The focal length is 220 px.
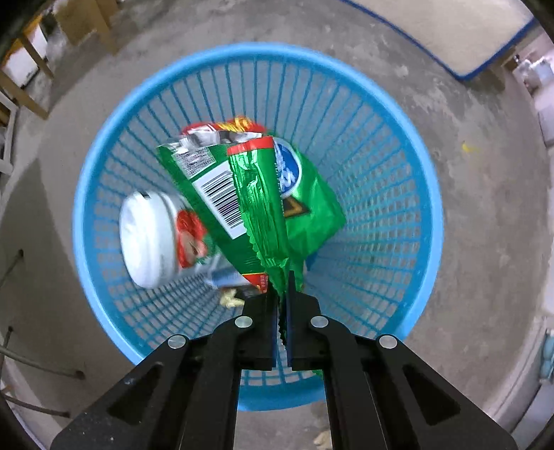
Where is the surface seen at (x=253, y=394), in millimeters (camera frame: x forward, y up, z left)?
(98, -99, 14)

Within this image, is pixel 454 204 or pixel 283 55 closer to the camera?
pixel 283 55

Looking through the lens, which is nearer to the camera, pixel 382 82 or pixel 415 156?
pixel 415 156

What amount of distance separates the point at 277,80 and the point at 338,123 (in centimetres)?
6.3

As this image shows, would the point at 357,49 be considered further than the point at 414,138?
Yes

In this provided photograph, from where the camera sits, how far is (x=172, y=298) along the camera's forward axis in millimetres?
155

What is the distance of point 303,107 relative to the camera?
168 millimetres

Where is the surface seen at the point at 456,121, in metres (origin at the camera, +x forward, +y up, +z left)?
(0.403, 0.296, -0.506)

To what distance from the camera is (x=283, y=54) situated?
13.1 centimetres

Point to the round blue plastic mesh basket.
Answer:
[100, 162]

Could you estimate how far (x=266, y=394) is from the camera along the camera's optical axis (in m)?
0.099

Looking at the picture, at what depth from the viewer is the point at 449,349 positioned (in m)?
0.324

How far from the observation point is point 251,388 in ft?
0.333

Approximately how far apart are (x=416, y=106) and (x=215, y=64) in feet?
1.600

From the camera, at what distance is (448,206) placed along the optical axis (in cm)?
36.2

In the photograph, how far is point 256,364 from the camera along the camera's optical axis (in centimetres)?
6.0

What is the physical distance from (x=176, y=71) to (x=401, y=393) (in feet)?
0.701

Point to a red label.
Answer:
(191, 238)

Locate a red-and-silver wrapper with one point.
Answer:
(221, 129)

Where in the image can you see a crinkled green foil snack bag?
(278, 206)

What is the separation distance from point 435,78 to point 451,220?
46.1cm
